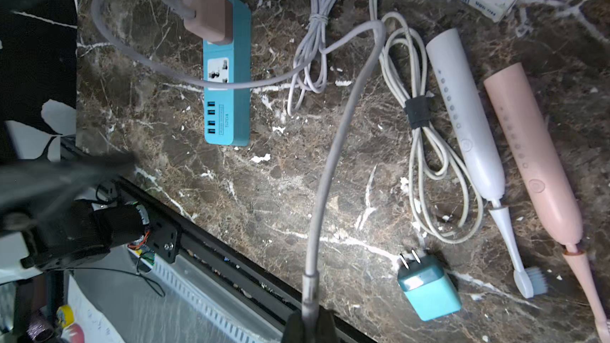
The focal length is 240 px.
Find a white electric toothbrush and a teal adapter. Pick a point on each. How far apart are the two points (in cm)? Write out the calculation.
White electric toothbrush: at (445, 53), depth ≈ 19.7 cm
Teal adapter: at (424, 281), depth ≈ 22.3 cm
Gap across the image ≈ 18.5 cm
Depth gap = 22.3 - 19.7 = 2.6 cm
Distance = √(gap across the image² + depth gap²) = √(18.5² + 2.6²) = 18.7 cm
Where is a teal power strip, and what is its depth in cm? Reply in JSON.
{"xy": [225, 59], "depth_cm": 28.2}
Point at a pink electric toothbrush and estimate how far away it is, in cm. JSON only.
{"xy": [507, 86], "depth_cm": 18.4}
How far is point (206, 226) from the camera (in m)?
0.375
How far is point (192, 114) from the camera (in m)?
0.357
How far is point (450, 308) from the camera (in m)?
0.217
